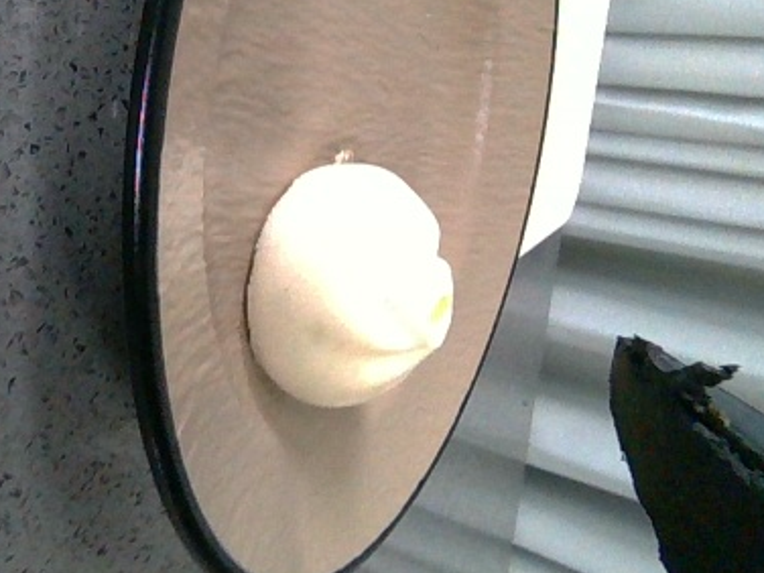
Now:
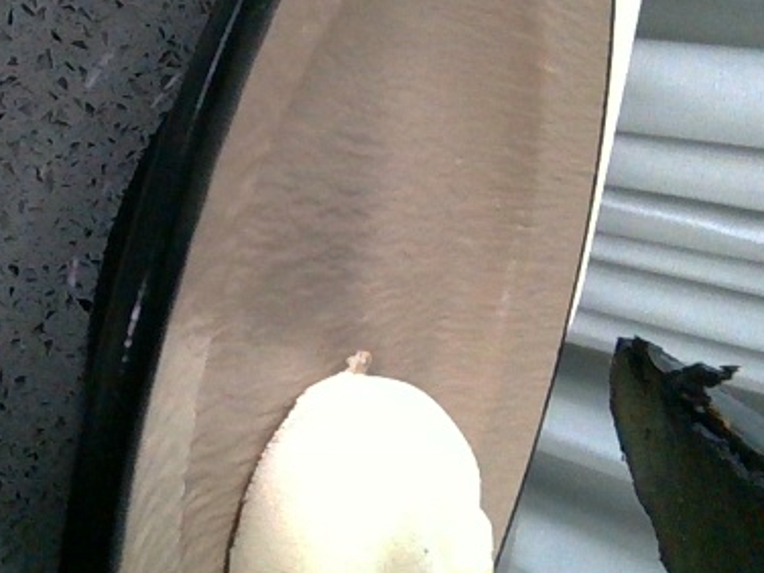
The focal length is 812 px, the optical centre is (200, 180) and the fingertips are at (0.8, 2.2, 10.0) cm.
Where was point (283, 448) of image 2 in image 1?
[281, 208]
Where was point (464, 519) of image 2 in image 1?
[427, 264]
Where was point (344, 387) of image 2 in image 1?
[327, 168]
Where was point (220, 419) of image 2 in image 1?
[228, 191]
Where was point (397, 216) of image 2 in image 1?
[371, 51]
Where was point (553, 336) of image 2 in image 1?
[526, 175]
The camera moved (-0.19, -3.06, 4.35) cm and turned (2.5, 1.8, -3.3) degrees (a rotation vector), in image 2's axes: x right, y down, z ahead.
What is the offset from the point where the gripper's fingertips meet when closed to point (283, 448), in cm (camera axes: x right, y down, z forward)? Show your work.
In image 1: (281, 208)
Lens distortion: small
Without the rotation = (281, 208) rotated by (-2.5, -1.8, 3.3) degrees = (253, 247)
Shift in y = 247 - 448 = -201 px
Pixels from centre = 247 - 180 = 67 px
Depth = (focal length · move down - pixels from centre · move ahead) / shift = (812 · (-3.06) - 67 · 4.35) / (-201) = (-2484.72 - 291.45) / (-201) = -2776.17 / (-201) = 13.8 cm
Right of the camera = (x - centre x) · depth / focal length = (283 - 200) · 13.8 / 812 = 1.4 cm
Down from the camera = (y - centre y) · depth / focal length = (448 - 180) · 13.8 / 812 = 4.6 cm
Offset = (right, down, depth) - fingertips = (1.4, 4.6, 13.8) - (0.8, 2.2, 10.0) = (0.6, 2.4, 3.8) cm
Is that point where the fingertips would close? no
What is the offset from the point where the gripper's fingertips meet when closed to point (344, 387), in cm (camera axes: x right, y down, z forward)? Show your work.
In image 1: (327, 168)
Lens distortion: small
Without the rotation = (327, 168) rotated by (-2.5, -1.8, 3.3) degrees = (301, 210)
Shift in y = 210 - 387 = -177 px
Pixels from centre = 210 - 180 = 30 px
Depth = (focal length · move down - pixels from centre · move ahead) / shift = (812 · (-3.06) - 30 · 4.35) / (-177) = (-2484.72 - 130.5) / (-177) = -2615.22 / (-177) = 14.8 cm
Right of the camera = (x - centre x) · depth / focal length = (344 - 200) · 14.8 / 812 = 2.6 cm
Down from the camera = (y - centre y) · depth / focal length = (387 - 180) · 14.8 / 812 = 3.8 cm
Offset = (right, down, depth) - fingertips = (2.6, 3.8, 14.8) - (0.8, 2.2, 10.0) = (1.8, 1.6, 4.8) cm
Is that point where the fingertips would close? no
